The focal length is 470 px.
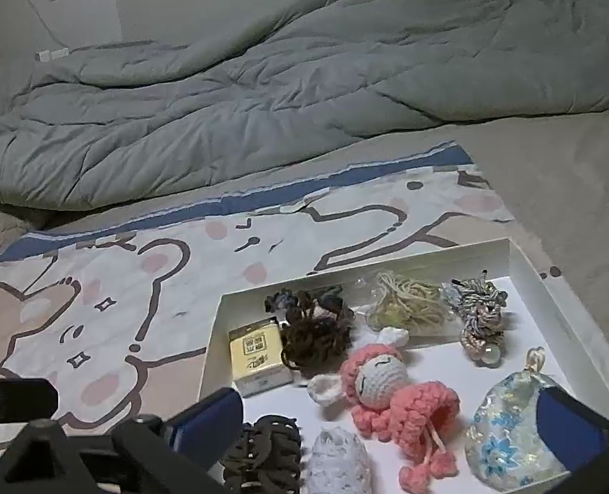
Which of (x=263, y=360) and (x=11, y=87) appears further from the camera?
(x=11, y=87)

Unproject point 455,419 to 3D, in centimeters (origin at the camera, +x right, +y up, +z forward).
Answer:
(12.0, -14.1, 35.1)

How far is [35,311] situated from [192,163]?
40.0 centimetres

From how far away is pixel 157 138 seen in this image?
2.928ft

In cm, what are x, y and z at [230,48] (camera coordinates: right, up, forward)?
(-20.1, 49.6, 111.0)

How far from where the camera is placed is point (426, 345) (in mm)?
425

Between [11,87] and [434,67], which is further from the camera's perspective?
[11,87]

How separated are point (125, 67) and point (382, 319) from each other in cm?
100.6

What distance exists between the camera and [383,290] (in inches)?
17.23

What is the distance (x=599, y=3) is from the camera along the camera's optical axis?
847 millimetres

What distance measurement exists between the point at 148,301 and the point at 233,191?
0.287 m

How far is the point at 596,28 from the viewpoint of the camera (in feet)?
2.722

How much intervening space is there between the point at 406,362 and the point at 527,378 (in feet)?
0.404

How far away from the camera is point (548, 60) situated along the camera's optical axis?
2.766 feet

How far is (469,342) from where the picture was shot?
1.285 ft

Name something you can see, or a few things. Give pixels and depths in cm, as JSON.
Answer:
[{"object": "white tray", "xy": [566, 323], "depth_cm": 34.5}, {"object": "rumpled grey quilt", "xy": [319, 89], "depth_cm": 87.9}]

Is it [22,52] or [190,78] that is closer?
[190,78]

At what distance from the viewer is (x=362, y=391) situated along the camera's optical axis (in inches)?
14.06
